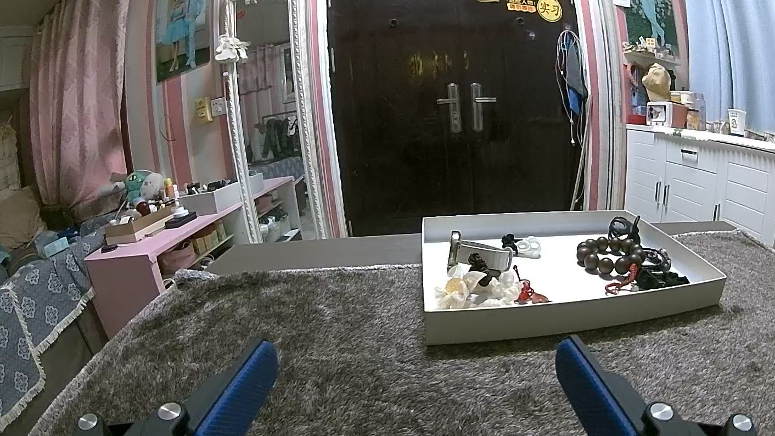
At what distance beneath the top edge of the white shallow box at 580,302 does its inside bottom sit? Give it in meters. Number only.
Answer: 0.03
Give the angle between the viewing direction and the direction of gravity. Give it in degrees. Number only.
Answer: 74
